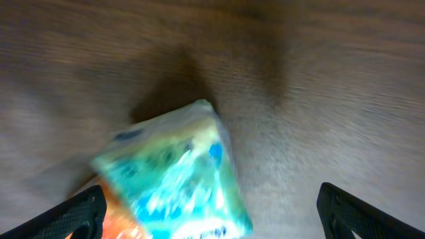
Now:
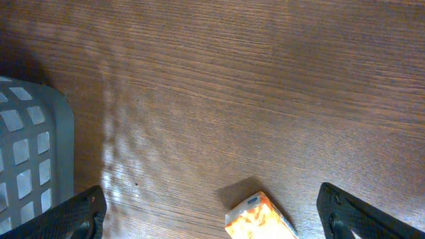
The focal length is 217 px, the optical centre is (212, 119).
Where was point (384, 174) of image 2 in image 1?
[307, 124]
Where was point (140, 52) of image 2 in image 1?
out of view
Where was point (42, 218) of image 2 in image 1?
on the gripper
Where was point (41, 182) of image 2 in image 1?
out of view
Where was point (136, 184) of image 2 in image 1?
out of view
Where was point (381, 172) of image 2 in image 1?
[303, 120]
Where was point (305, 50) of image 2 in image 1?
out of view
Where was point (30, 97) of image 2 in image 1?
out of view
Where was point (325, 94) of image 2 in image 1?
out of view
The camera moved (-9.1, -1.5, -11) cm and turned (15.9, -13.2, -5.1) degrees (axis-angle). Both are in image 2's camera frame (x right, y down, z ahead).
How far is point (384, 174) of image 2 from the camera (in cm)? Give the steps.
In image 1: (307, 124)
Lens distortion: small
Without the rotation = (307, 124) rotated by (-15.9, 13.2, 5.1) degrees = (379, 205)
Parallax in y = 205 - 174 = 31 px
Pixels from centre = 205 - 119 = 86 px
Depth = (focal length * move down - pixels from centre * move ahead) / parallax = (217 * (-1.5) - 86 * (-11)) / 31 = (-325.5 - (-946)) / 31 = 620.5 / 31 = 20.0 cm
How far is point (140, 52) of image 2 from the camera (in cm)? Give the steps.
In image 1: out of view, so can't triangulate
Depth ≈ 22.6 cm
